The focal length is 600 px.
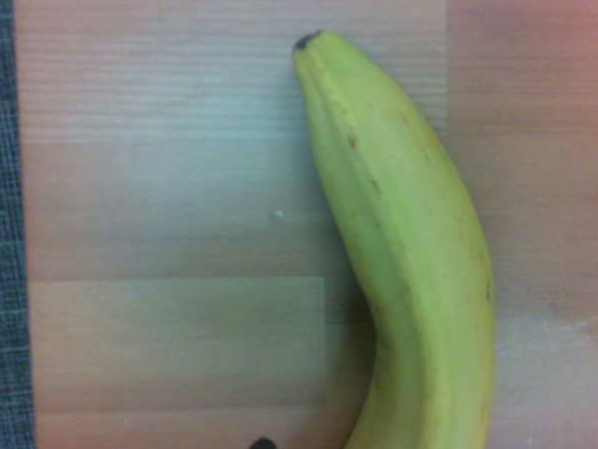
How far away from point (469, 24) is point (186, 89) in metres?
0.092

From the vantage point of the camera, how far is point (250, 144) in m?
0.195

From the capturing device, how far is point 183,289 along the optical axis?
20.0 cm

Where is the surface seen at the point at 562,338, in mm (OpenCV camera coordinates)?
(88, 38, 203)

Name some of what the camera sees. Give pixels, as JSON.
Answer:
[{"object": "banana", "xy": [412, 280]}]

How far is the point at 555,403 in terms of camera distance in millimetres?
205

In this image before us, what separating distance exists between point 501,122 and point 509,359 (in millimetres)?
78

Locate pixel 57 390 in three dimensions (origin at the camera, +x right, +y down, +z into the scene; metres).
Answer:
(-0.080, 0.055, 0.202)

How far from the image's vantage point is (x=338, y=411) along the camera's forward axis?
0.205 metres

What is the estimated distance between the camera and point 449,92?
0.639 ft

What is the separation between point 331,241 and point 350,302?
0.071 feet

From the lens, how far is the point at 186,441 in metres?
0.204

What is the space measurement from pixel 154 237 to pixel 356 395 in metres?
0.085

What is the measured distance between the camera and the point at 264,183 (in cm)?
19.6

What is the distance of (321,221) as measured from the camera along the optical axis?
0.649 ft
